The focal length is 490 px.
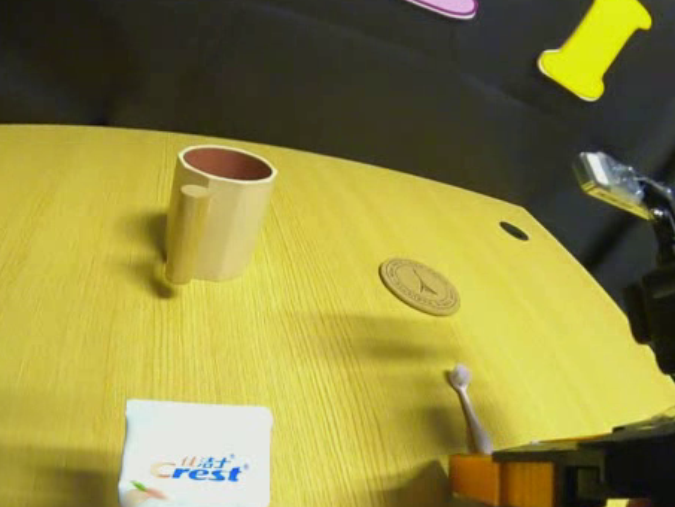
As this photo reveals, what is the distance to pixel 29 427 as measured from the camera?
0.20 metres

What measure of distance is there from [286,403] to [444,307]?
23.0 centimetres

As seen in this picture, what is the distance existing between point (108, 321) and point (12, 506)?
0.16 m

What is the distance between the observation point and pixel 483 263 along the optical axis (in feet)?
1.99

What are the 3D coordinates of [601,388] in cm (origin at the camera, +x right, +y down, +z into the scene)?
(31.7, 14.6, 47.6)

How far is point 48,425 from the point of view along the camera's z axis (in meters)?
0.21

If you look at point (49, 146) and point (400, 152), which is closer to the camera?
point (49, 146)

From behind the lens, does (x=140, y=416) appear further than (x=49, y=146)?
No

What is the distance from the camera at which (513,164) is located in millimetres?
804

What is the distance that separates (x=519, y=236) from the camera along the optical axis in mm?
760

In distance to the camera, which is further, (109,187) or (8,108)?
(8,108)

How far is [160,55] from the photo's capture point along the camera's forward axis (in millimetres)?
544

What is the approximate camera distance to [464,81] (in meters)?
0.67

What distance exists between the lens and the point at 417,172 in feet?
2.56

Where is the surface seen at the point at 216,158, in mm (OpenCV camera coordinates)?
(-93, -91, 378)

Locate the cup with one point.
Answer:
(215, 215)

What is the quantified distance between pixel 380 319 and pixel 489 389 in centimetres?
12.0

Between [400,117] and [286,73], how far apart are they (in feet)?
0.60
